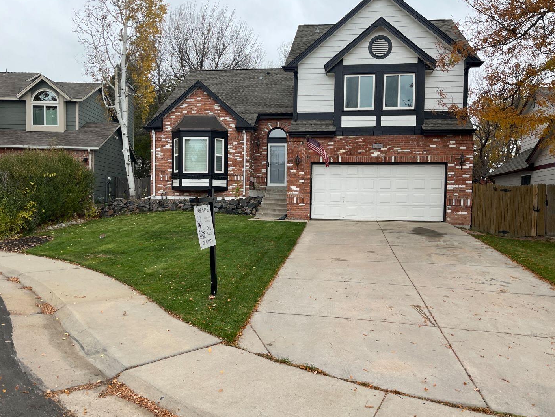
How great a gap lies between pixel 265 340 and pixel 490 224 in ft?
41.4

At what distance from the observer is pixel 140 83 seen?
2125 centimetres

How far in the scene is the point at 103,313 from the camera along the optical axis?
5.85 meters

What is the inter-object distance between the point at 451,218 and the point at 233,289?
11.0m

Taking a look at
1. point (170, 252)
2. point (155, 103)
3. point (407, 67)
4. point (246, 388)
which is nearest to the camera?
point (246, 388)

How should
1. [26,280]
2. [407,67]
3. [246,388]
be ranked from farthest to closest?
[407,67] → [26,280] → [246,388]

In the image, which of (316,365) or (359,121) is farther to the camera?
(359,121)

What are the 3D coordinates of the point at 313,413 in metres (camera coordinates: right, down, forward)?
(0.31, 1.76, 3.47)

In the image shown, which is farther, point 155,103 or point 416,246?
point 155,103

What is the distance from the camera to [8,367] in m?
4.39

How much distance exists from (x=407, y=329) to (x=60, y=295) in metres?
5.42

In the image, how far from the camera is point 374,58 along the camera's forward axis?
1552cm

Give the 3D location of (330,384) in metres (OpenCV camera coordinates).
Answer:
(0.52, 1.74, 3.98)

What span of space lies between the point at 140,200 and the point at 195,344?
15.8 metres

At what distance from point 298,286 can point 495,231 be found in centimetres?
1060

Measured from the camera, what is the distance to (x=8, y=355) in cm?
471

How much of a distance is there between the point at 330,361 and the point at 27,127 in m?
23.6

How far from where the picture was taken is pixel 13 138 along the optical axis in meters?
21.4

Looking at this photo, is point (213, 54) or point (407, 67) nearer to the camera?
point (407, 67)

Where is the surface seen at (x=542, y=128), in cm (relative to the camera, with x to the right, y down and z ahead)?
(1011, -306, 1534)

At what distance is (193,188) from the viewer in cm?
1883

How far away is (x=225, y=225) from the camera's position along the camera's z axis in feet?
45.3

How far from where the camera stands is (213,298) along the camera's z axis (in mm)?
6328
